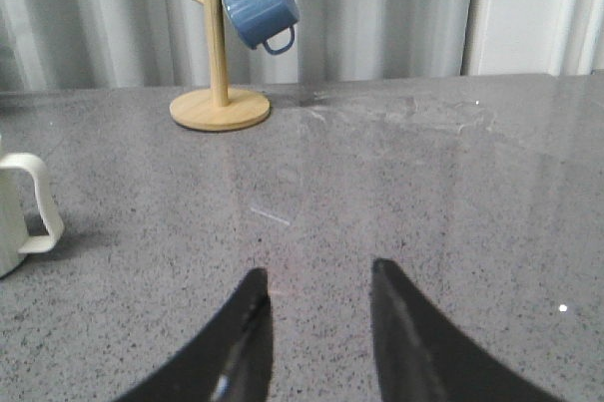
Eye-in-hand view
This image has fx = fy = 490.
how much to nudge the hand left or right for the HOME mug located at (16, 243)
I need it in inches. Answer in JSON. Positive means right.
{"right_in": -8.5}
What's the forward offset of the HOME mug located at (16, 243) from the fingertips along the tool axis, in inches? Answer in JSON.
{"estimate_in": 8.4}
